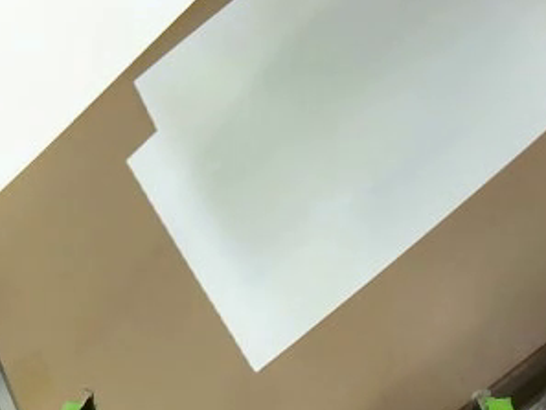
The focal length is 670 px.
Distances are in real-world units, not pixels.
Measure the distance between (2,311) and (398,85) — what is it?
0.386m

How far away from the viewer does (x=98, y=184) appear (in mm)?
539

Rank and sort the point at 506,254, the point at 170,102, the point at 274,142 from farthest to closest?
the point at 170,102 > the point at 274,142 > the point at 506,254

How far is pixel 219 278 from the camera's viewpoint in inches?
18.41

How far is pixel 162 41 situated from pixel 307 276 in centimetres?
24.9

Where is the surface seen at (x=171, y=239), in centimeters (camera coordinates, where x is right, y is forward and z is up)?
(-7.6, 49.3, -2.6)

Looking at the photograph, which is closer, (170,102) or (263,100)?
(263,100)

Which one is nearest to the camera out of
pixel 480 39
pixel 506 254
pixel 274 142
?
pixel 506 254

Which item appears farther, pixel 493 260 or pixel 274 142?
pixel 274 142

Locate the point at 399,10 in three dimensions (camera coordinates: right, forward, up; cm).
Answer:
(9.1, 46.1, 14.1)

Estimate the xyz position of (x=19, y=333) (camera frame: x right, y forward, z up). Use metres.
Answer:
(-0.219, 0.538, -0.110)

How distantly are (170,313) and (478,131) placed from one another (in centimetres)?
25.2

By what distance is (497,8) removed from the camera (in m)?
0.429

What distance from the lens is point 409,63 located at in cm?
44.8

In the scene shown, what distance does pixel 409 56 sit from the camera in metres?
0.449

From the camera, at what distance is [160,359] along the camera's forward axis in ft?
1.547

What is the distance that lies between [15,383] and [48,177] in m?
0.183

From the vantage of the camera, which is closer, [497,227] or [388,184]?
[497,227]

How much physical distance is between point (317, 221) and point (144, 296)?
0.481 feet

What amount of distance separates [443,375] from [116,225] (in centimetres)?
28.0

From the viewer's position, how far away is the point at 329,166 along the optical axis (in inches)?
17.85

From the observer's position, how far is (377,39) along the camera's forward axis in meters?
0.462

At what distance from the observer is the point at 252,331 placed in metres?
0.446
